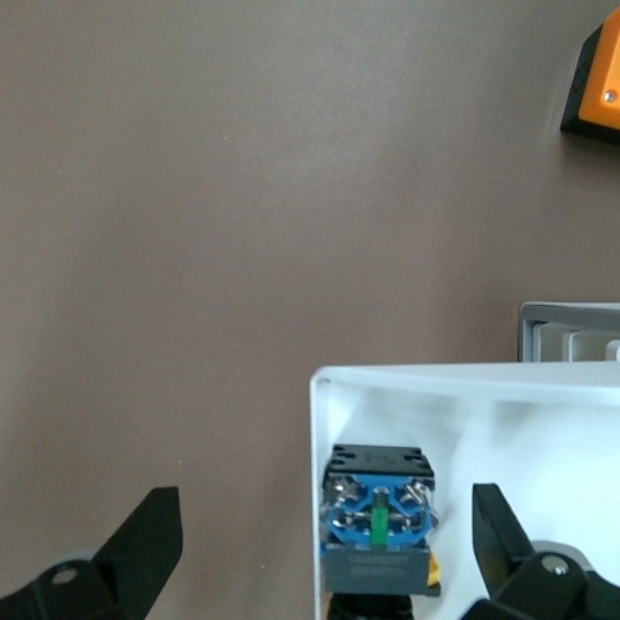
Reading the photo right to left like a line of Arabic text, do you come to the drawer at pixel (525, 388) after or before the photo's centre? Return JSON. Answer: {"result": "before"}
Which side edge of the image, right or left, would the drawer at pixel (525, 388) reach first if pushed sideways along the shortest route out? Return JSON. Answer: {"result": "right"}
